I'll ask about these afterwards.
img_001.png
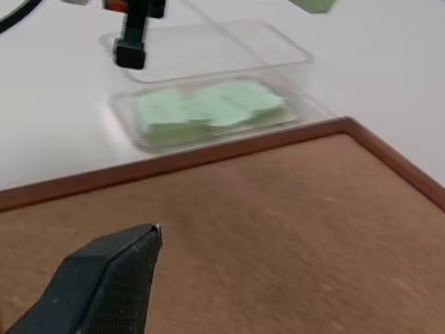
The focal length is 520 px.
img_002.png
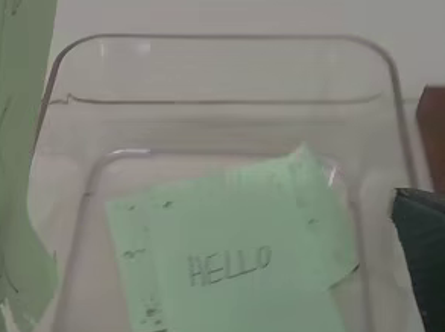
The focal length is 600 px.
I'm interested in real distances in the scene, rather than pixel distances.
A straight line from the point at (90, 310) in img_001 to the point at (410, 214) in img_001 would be 0.28m long.
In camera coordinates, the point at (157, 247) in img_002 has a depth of 0.20m.
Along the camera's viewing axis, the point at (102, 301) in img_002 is 0.19m out.
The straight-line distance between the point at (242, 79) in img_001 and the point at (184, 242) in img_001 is 0.21m.
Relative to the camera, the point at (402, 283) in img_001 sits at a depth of 0.27m.
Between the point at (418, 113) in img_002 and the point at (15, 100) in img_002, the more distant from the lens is the point at (418, 113) in img_002.
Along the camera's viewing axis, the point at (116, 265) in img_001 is 0.08m out.
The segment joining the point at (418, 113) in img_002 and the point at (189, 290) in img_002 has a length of 0.11m.
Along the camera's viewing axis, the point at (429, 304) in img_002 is 0.10m out.
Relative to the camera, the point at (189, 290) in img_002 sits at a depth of 0.19m.
